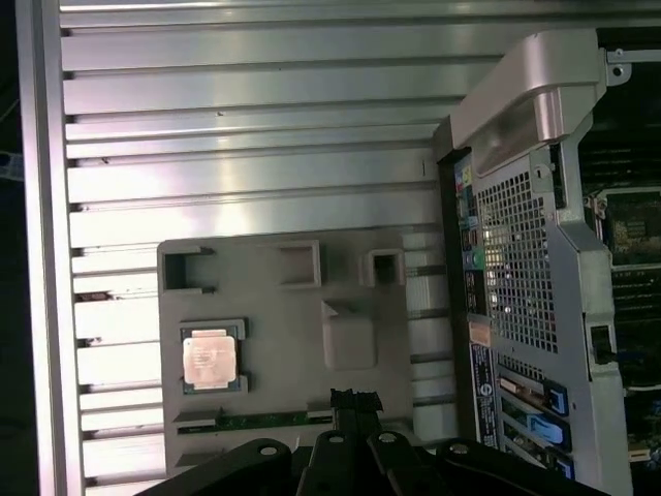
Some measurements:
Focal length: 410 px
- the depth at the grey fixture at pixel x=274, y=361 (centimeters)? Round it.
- 36 centimeters
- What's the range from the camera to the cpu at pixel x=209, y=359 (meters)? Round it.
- 0.34 meters
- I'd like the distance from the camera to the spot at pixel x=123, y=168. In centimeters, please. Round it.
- 36 centimeters
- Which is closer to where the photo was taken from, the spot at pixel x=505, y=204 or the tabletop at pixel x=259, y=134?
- The spot at pixel x=505, y=204
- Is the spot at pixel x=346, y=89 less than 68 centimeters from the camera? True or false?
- True
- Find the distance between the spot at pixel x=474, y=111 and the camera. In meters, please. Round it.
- 0.28 meters
